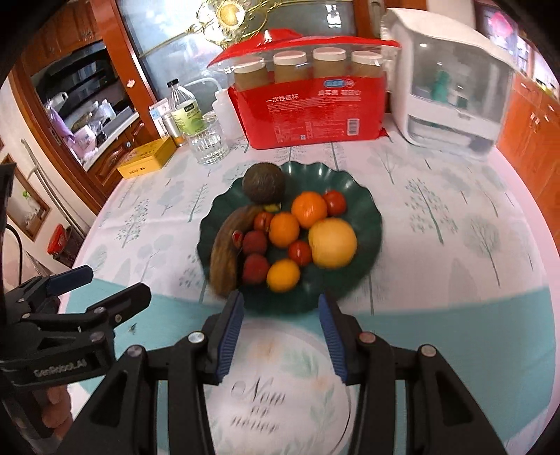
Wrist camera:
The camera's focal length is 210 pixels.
How should the green plate at (317, 177) be displaced, using the camera's left/right, up/down and forward/back directions, so that it sits where the browned banana at (224, 251) is? left: 121 mm, then down: 110 mm, then back: 80 mm
Compared with the green plate at (317, 177), is the brown round fruit at (255, 267) down or up in the picture? down
Would the robot find the brown round fruit at (255, 267) narrow enough for its fingers, which open to 47 mm? Reply YES or NO. YES
